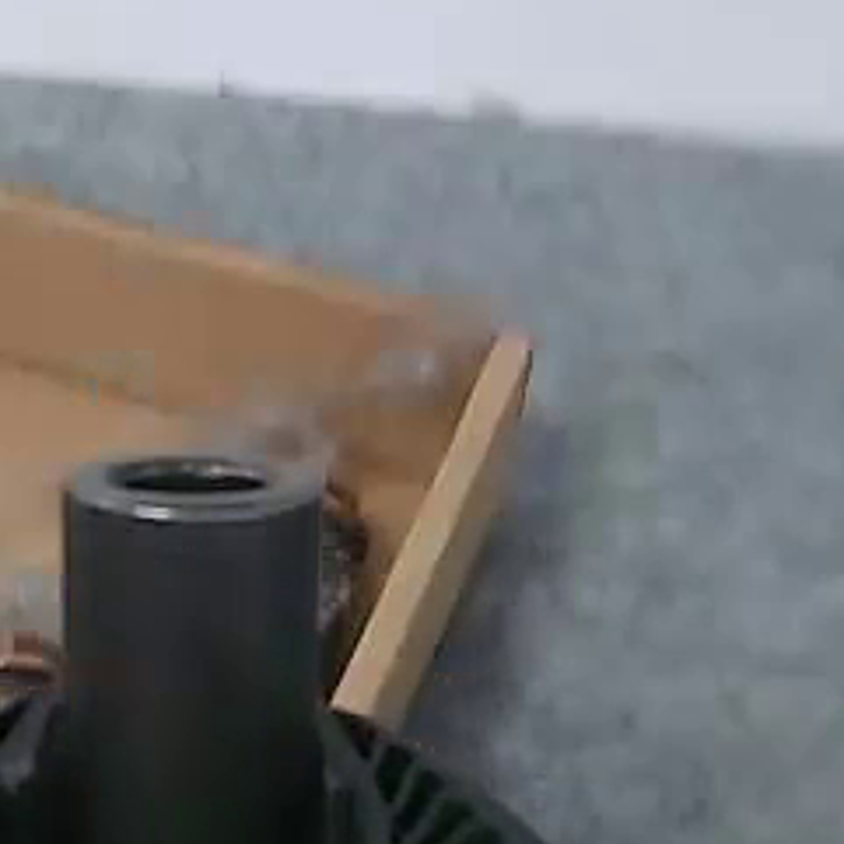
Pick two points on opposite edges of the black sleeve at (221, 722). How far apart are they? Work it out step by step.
True size ≈ 2.0 cm
Opposite edges: (58, 719), (320, 724)
Size in the image = √((320 − 58)² + (724 − 719)²) = 262 px
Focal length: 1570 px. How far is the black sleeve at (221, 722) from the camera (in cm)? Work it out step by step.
Distance from the camera = focal length × true size / size in the image = 1570 × 2.0 / 262 = 12.0 cm
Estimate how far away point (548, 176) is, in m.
0.373
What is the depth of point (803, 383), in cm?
31.7
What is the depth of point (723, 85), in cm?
38.0
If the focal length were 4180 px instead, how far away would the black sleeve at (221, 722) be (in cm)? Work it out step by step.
Distance from the camera = focal length × true size / size in the image = 4180 × 2.0 / 262 = 31.9 cm
